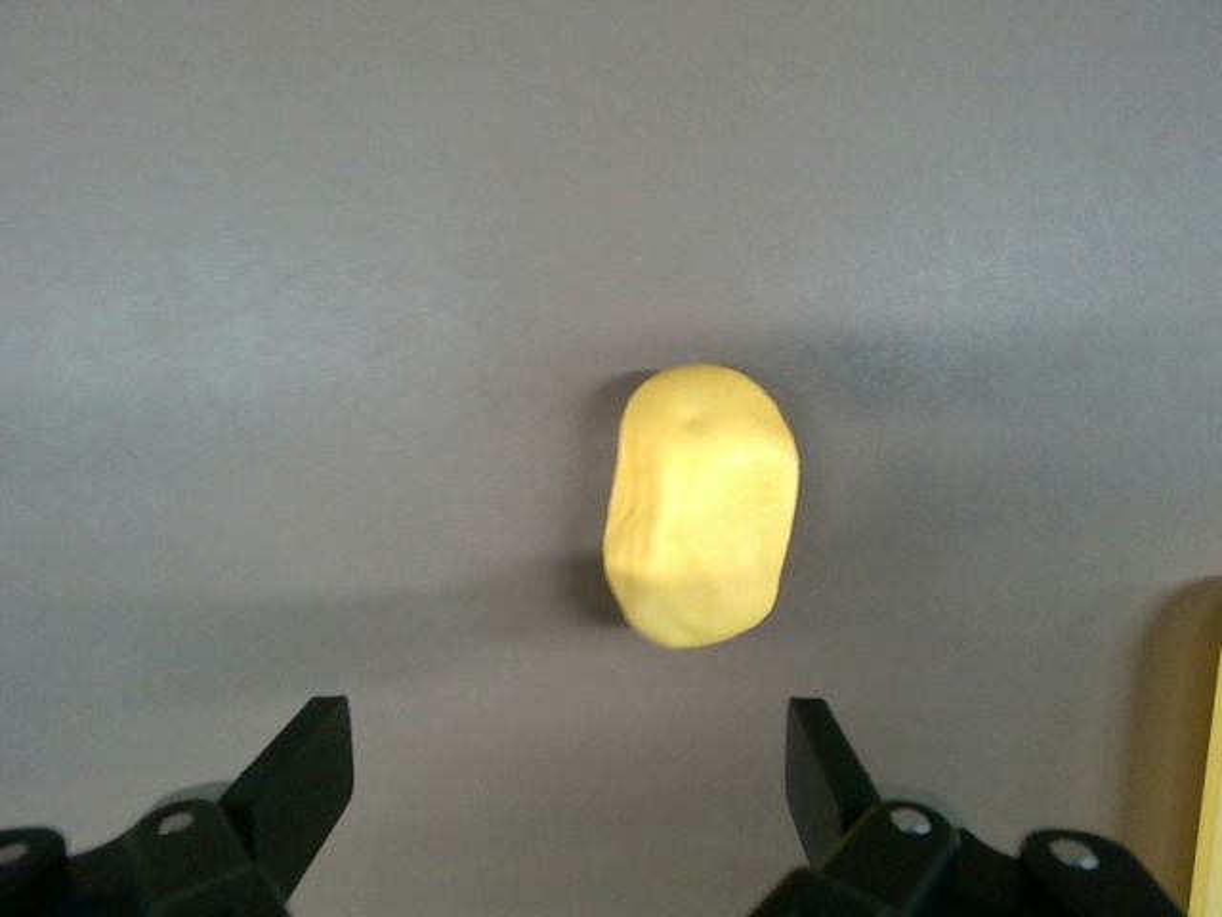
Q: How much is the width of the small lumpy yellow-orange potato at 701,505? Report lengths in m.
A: 0.056 metres
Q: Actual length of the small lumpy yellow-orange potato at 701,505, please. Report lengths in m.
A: 0.089 metres
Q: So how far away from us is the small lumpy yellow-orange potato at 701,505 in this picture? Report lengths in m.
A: 0.216 metres
